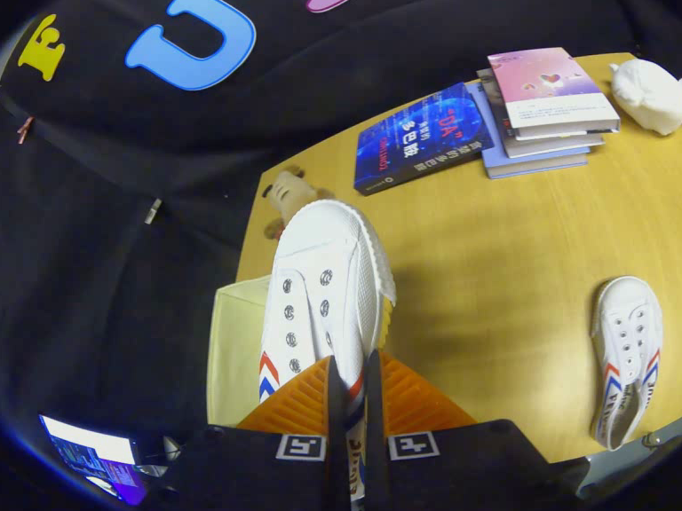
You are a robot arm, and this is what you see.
<question>Report the point-to-point distance between the spot at pixel (506, 359) and the spot at pixel (178, 285).
[A] 33.8 centimetres
[B] 61.6 centimetres
[C] 204.5 centimetres
[D] 112.2 centimetres</question>
<answer>D</answer>
<question>What distance is the spot at pixel (525, 93) from the camera at?
[A] 30.1 centimetres
[B] 18.7 centimetres</question>
<answer>A</answer>
<question>So is the spot at pixel (178, 285) further from the camera than 200 centimetres, would you say?
[A] Yes
[B] No</question>
<answer>B</answer>
<question>Less than 70 centimetres between the lens and the spot at pixel (227, 202)?
[A] No
[B] Yes</question>
<answer>A</answer>
